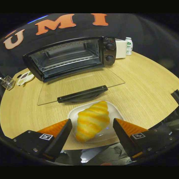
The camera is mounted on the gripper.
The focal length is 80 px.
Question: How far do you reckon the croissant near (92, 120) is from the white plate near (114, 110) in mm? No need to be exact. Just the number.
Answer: 83

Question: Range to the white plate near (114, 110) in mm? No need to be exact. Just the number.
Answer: 212

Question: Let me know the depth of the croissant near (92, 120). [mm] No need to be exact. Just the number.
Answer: 158

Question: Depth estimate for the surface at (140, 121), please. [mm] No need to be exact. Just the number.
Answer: 177

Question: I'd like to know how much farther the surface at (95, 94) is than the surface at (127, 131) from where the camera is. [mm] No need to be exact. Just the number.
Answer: 146

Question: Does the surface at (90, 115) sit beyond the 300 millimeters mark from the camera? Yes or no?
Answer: No.

